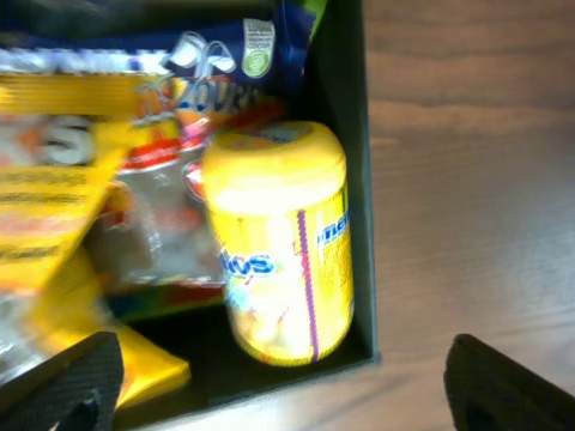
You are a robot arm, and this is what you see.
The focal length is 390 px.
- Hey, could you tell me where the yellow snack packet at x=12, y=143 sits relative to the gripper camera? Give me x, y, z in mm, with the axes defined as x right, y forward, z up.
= (-83, 120, 23)
